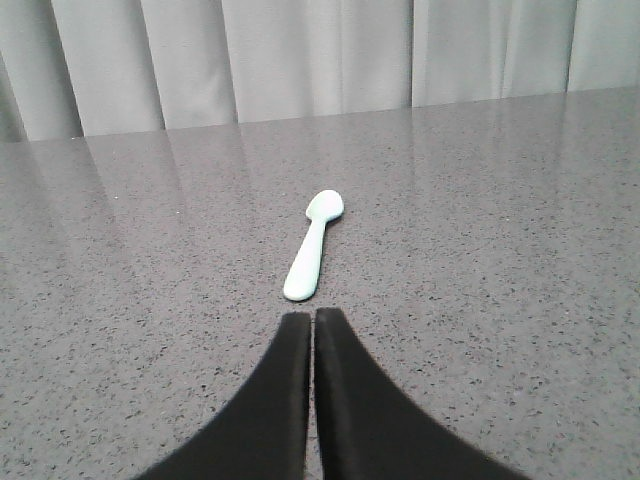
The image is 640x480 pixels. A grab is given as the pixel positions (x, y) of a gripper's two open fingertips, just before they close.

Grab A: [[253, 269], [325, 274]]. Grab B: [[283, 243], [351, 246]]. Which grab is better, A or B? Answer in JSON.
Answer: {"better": "B", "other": "off_balance"}

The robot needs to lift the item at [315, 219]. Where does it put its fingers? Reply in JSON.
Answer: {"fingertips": [[293, 243], [337, 242]]}

